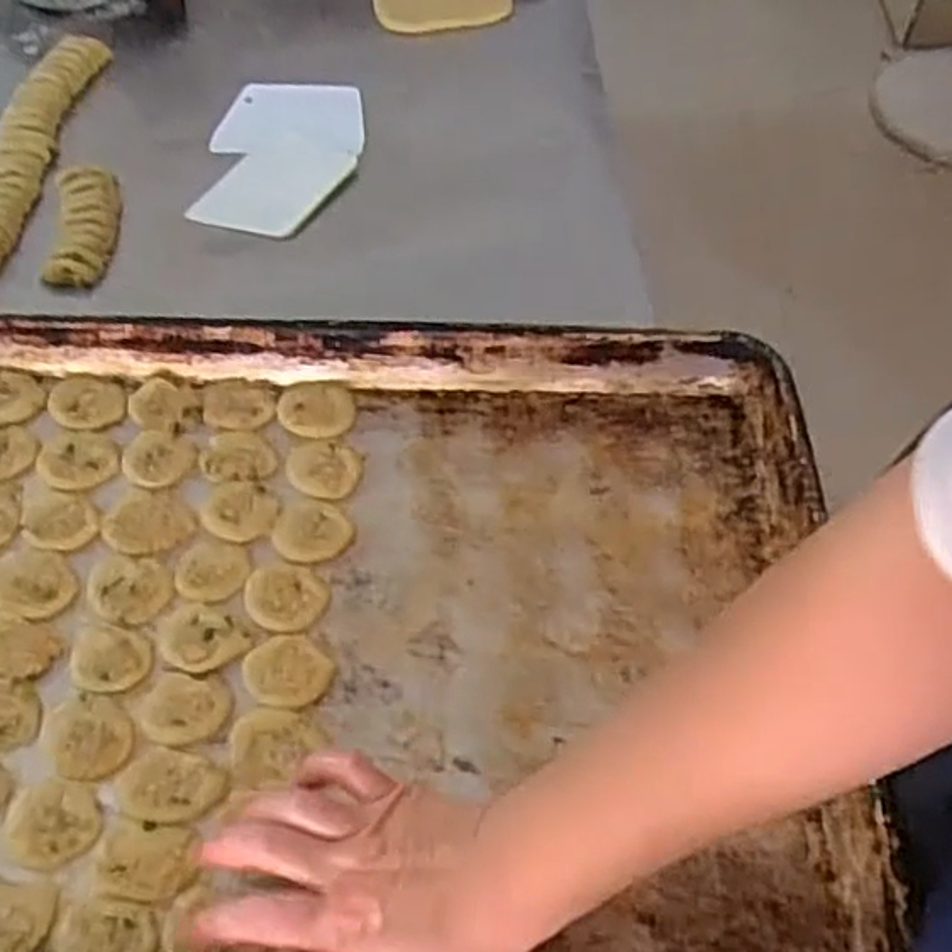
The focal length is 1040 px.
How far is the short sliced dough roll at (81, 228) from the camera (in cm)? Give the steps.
Edges: (94, 167), (75, 290)
Actual size: about 9.1 cm
Apparent size = sqrt((94 - 75)^2 + (290 - 167)^2) = 124 px
Distance from the camera = focal length * actual size / apparent size = 1040 * 9.1 / 124 = 76.3 cm
